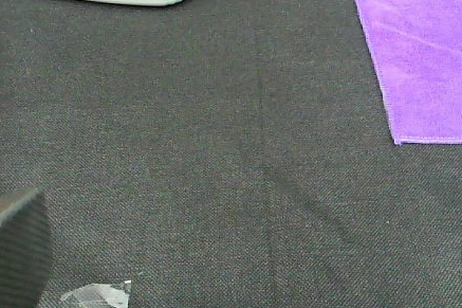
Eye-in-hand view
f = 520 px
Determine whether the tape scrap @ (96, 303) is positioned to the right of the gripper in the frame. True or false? False
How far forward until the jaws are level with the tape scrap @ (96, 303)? 177 mm
